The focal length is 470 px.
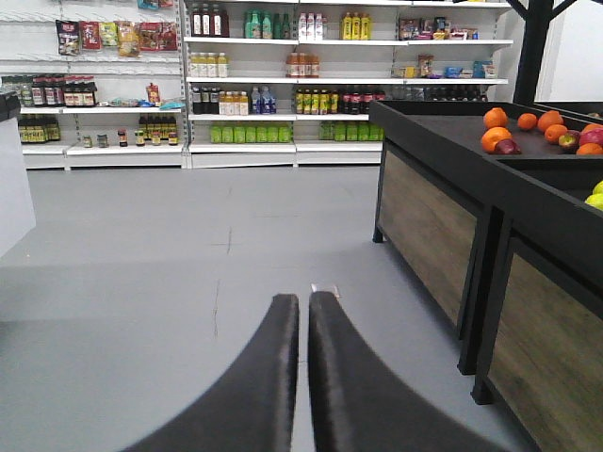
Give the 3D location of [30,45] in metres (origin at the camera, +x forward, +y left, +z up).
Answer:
(3.839, 2.191, 1.357)

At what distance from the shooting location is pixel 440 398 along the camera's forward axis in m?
1.442

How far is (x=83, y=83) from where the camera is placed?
3788 mm

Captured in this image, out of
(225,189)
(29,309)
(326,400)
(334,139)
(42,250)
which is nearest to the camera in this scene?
(326,400)

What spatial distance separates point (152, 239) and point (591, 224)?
85.83 inches

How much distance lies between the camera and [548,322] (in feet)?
3.417

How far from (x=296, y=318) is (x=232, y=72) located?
13.679 ft

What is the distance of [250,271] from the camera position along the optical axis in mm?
2213

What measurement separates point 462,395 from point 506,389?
25.0 cm

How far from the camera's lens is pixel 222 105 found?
152.99 inches

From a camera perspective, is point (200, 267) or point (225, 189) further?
point (225, 189)

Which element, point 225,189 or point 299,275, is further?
point 225,189

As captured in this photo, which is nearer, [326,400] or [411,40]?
[326,400]

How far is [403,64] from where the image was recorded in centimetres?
418.2

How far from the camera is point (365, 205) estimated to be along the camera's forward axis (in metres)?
3.127

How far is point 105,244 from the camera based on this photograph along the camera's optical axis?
2.488 meters

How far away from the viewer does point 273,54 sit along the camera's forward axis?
4.049 m

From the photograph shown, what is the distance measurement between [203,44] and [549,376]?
3644 mm

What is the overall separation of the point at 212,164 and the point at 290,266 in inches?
76.49

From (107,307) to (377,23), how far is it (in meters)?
3.299

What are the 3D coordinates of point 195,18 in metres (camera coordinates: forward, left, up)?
(3.638, 0.803, 1.501)

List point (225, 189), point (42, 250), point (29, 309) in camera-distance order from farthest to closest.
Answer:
point (225, 189), point (42, 250), point (29, 309)

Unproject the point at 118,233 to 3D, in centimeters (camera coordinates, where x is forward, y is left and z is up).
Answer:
(262.6, 101.3, -12.3)
